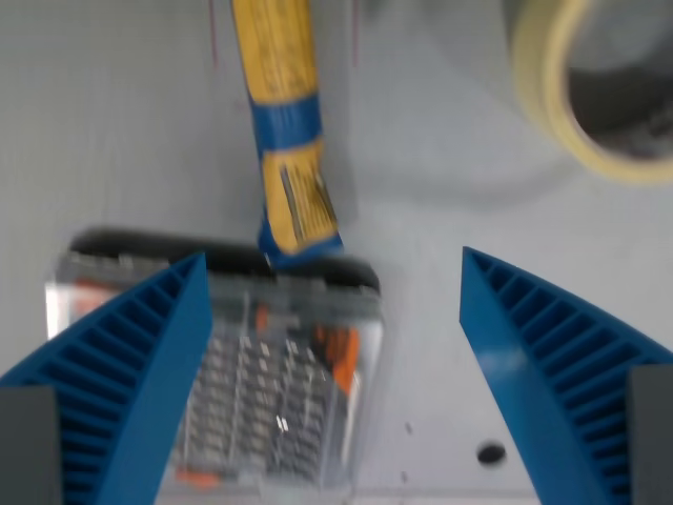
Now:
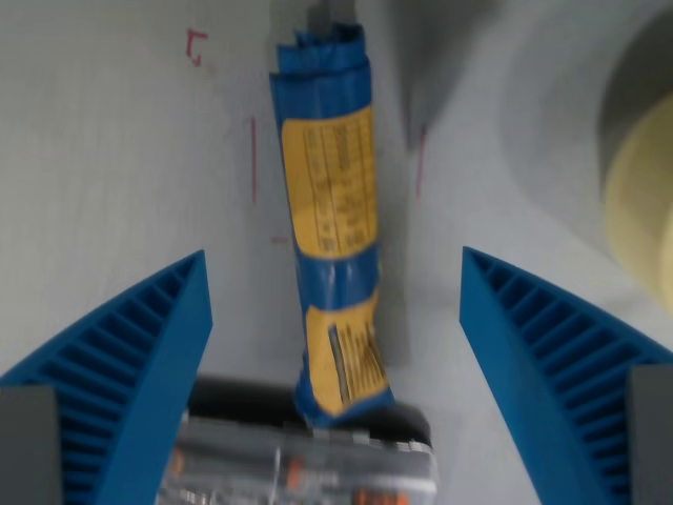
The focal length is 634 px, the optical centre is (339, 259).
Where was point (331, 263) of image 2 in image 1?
[278, 107]
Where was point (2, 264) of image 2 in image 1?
[3, 135]
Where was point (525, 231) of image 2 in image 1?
[448, 92]
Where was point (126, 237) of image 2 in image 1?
[108, 106]
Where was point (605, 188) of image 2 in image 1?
[512, 49]
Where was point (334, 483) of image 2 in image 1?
[297, 325]
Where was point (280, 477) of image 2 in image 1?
[249, 320]
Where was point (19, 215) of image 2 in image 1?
[17, 88]
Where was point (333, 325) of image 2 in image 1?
[284, 166]
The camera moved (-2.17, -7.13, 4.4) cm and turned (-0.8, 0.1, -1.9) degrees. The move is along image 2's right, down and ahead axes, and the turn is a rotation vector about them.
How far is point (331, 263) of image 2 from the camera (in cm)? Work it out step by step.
In image 1: (278, 107)
Lens distortion: small
Corrected for the turn = (278, 107) rotated by (0.8, -0.1, 1.9) degrees = (282, 96)
Disparity in y = 96 − 263 = -167 px
Pixels from centre = 96 − 259 = -163 px
Depth = (focal length × move down − pixels from centre × move ahead) / disparity = (634 × (-7.13) − (-163) × 4.4) / (-167) = (-4520.42 − (-717.2)) / (-167) = -3803.22 / (-167) = 22.8 cm
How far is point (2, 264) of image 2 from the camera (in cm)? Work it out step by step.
In image 1: (3, 135)
Lens distortion: small
Corrected for the turn = (3, 135) rotated by (0.8, -0.1, 1.9) degrees = (5, 115)
Disparity in y = 115 − 264 = -149 px
Pixels from centre = 115 − 259 = -144 px
Depth = (focal length × move down − pixels from centre × move ahead) / disparity = (634 × (-7.13) − (-144) × 4.4) / (-149) = (-4520.42 − (-633.6)) / (-149) = -3886.82 / (-149) = 26.1 cm
